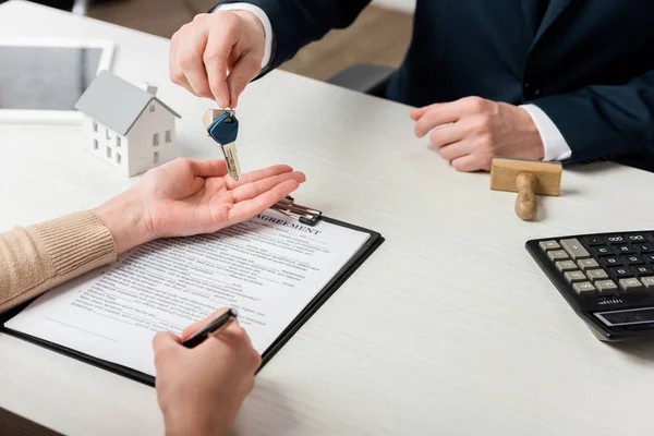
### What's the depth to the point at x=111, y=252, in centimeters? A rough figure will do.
around 111 cm

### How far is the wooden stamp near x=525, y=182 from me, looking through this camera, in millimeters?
around 1243 mm

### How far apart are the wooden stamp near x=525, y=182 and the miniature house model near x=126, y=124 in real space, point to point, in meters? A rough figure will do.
around 0.40 m

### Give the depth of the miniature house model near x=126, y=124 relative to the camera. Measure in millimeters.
around 1222 mm

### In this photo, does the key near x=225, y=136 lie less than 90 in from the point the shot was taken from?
yes

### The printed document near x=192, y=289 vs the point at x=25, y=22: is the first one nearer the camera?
yes

